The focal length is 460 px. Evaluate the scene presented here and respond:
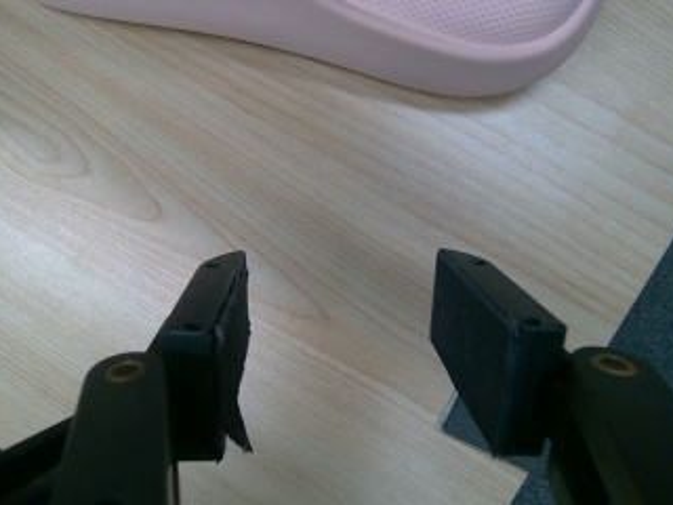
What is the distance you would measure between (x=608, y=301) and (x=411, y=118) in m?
0.108

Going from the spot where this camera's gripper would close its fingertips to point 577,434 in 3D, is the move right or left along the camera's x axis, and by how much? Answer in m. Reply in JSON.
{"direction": "right", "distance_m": 0.034}

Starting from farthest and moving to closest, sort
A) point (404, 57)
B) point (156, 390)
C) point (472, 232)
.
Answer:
1. point (472, 232)
2. point (404, 57)
3. point (156, 390)

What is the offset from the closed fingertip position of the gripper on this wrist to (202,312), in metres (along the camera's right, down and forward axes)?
(-0.024, 0.004, -0.035)

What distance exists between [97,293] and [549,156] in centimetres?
19.3

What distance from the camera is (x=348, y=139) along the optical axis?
18.7 centimetres

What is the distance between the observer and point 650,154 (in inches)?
7.52

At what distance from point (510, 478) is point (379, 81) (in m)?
0.169

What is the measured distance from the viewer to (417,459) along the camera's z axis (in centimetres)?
18.6

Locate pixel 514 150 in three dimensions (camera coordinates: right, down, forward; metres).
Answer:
(0.071, -0.041, 0.189)

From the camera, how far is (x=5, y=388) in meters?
0.181

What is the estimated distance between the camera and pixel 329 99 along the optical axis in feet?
0.612

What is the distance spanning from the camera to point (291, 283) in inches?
7.30

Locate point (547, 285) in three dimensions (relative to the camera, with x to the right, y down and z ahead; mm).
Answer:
(84, 13, 189)

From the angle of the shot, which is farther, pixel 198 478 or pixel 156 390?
pixel 198 478

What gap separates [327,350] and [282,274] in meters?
0.035

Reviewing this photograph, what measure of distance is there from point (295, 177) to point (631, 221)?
13.6 cm

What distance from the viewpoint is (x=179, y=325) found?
73 millimetres

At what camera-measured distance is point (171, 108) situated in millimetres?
184

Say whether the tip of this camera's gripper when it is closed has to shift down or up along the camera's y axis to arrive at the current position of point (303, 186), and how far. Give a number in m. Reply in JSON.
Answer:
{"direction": "up", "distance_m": 0.033}

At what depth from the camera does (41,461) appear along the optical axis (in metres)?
0.061

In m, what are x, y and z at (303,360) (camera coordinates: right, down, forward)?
(-0.014, 0.044, 0.185)

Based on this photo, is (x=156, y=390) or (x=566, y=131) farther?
(x=566, y=131)

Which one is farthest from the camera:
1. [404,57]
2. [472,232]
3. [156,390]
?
[472,232]

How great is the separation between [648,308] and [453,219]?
0.844m

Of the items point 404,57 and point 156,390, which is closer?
point 156,390

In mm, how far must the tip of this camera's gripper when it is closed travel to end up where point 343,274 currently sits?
73
